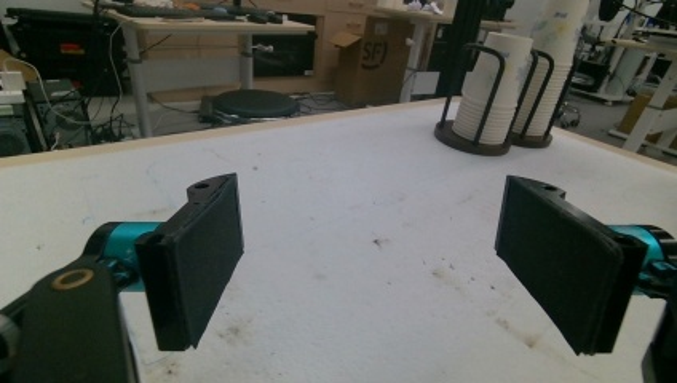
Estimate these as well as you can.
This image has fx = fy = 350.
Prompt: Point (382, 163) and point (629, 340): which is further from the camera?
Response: point (382, 163)

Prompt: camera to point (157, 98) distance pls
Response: 218.8 centimeters

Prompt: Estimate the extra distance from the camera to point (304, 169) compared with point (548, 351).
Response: 16.7 centimeters

